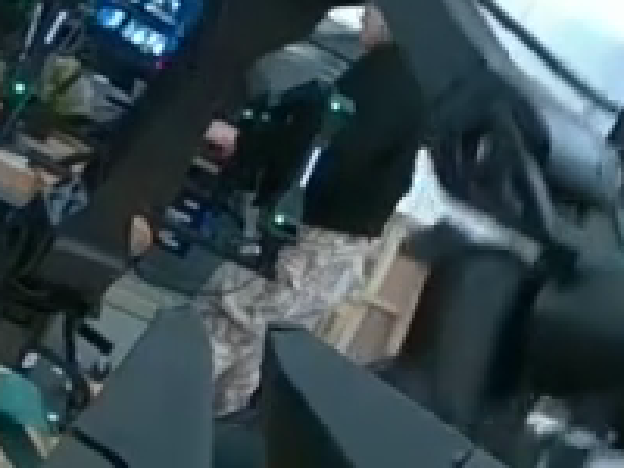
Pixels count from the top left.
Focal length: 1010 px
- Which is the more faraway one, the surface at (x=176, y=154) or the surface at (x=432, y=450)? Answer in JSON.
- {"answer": "surface at (x=176, y=154)"}
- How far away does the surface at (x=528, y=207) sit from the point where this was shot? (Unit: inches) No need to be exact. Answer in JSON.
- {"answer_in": 17}
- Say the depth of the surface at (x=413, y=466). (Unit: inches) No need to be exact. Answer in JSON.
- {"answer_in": 3}
